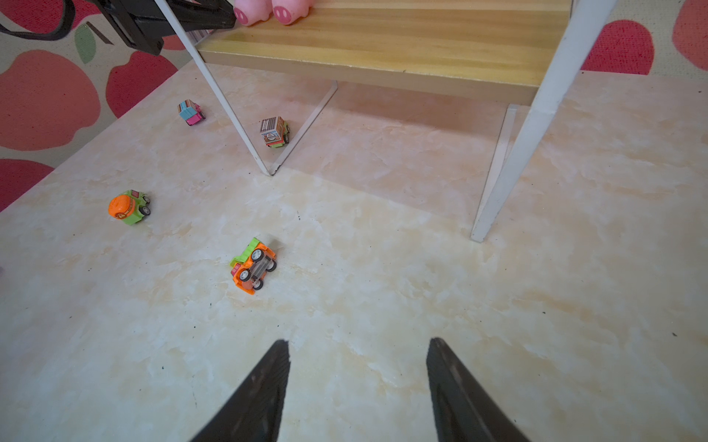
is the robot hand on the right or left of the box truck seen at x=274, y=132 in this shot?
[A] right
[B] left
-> A
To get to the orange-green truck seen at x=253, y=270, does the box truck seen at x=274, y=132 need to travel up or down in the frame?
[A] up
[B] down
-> B
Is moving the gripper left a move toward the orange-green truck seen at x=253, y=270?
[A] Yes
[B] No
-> A
